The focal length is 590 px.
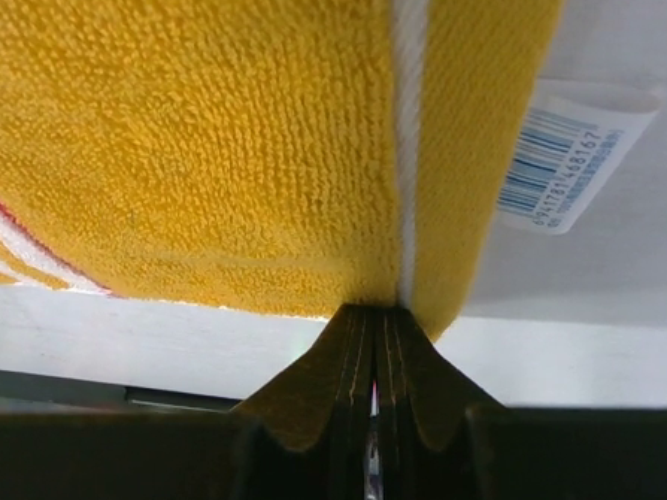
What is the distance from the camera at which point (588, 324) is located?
140 millimetres

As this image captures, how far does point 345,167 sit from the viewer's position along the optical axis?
0.264 feet

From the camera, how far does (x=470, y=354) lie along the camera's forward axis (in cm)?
18.0

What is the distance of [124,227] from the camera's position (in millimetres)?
114

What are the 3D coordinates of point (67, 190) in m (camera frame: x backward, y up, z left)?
(-0.104, 0.010, 0.046)

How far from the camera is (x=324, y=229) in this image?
0.097m

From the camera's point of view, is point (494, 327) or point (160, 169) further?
point (494, 327)

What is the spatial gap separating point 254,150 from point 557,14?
0.043 metres

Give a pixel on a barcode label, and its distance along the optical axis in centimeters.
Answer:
(575, 152), 7.7 centimeters

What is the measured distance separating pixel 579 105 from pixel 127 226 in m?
0.083

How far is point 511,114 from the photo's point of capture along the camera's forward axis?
0.224 ft

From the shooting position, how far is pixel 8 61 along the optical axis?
74 mm

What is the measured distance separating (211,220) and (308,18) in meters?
0.051

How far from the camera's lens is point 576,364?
6.82 inches

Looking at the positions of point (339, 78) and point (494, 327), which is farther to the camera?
point (494, 327)

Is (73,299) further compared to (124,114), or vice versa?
(73,299)

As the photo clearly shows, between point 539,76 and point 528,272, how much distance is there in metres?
0.059

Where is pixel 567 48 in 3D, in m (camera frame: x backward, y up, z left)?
(-0.060, 0.022, -0.025)

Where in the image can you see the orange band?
(364, 235)
